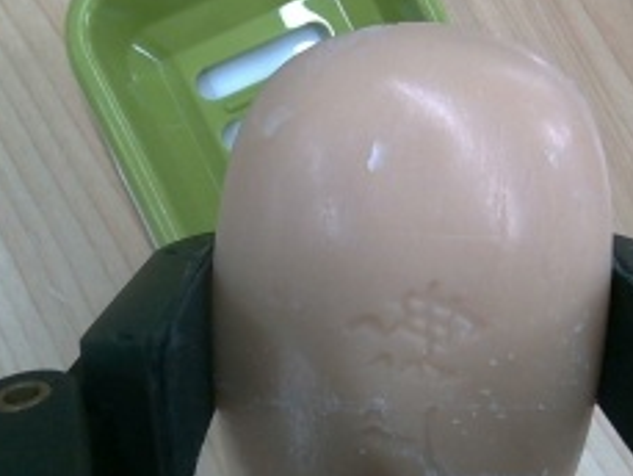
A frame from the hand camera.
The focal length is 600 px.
I want to know how far the dish at <167, 51> is from the camera. Use cm. Format: JSON -> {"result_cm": 17.8}
distance camera the point at <562, 172>
Use cm. Format: JSON -> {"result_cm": 7.5}
Quick one: depth of the point at <628, 272>? Use cm. Format: JSON -> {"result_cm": 8.1}
How far away from the viewer does the point at <277, 336> sit? Use cm. Format: JSON -> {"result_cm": 8.0}
